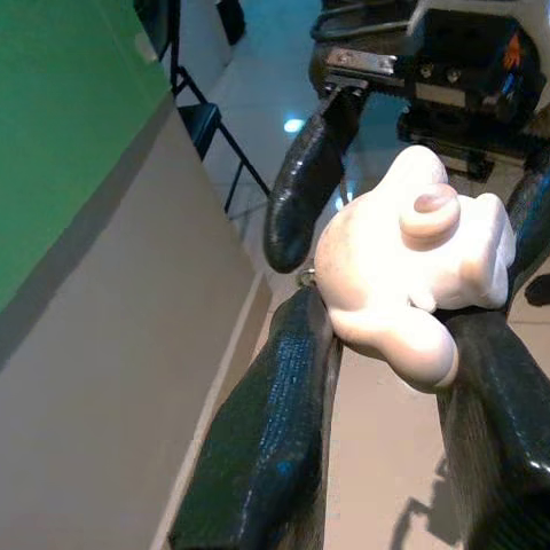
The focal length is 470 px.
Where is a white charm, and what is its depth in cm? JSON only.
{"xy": [409, 258], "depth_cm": 8.4}
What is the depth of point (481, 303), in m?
0.085
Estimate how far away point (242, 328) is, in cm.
104.4
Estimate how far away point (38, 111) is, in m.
0.543
